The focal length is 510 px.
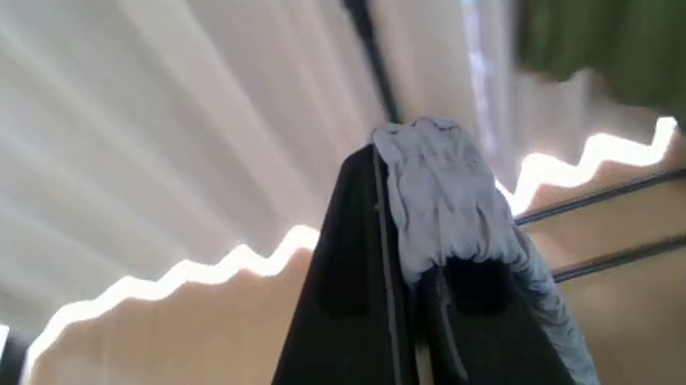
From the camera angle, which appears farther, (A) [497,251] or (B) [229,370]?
(B) [229,370]

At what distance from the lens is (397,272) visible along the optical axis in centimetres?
9.6

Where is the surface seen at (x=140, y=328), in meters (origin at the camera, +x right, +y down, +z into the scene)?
(-0.578, 0.386, 1.456)

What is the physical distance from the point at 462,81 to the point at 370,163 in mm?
860

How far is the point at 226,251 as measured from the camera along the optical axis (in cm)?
132.5

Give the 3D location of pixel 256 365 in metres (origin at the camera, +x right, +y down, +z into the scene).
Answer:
(-0.218, 0.431, 1.277)

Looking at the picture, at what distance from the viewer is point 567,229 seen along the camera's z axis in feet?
3.882

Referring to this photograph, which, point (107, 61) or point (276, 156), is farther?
point (276, 156)

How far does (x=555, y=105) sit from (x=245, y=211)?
73.7 cm

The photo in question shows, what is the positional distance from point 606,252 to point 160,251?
3.479 feet

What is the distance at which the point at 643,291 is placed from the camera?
1.060m

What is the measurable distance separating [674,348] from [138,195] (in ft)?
3.717

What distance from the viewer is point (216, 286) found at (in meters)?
1.440

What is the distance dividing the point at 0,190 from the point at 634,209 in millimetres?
1364

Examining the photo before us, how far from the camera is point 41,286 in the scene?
1368mm

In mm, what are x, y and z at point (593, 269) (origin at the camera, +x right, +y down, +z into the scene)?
(554, 171, 1116)

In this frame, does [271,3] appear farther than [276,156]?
No

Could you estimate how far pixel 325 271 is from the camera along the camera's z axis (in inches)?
3.87

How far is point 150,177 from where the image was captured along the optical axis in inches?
40.72

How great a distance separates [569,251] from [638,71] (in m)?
0.510

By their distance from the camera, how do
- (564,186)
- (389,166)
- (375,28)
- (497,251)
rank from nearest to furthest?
(497,251) → (389,166) → (375,28) → (564,186)

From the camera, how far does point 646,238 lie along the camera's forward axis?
1.111m

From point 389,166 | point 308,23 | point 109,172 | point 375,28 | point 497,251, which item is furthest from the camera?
point 109,172
